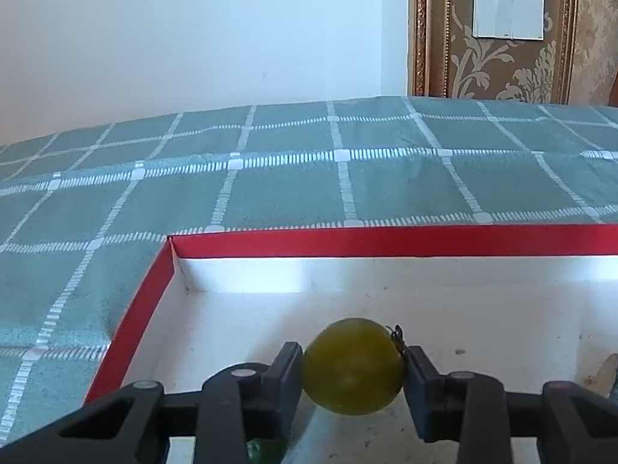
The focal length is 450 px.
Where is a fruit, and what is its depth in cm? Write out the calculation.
Position in the image: (353, 368)
Edges: (353, 318), (353, 414)
Span in the image = 414 - 318 = 96 px
Actual span ≈ 3.0 cm
Distance = focal length · actual span / span in the image = 450 · 3.0 / 96 = 14.1 cm
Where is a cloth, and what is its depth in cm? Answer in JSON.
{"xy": [12, 281], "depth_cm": 23.7}
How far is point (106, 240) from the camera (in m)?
0.277
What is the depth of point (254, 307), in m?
0.221
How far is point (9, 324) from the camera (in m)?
0.204
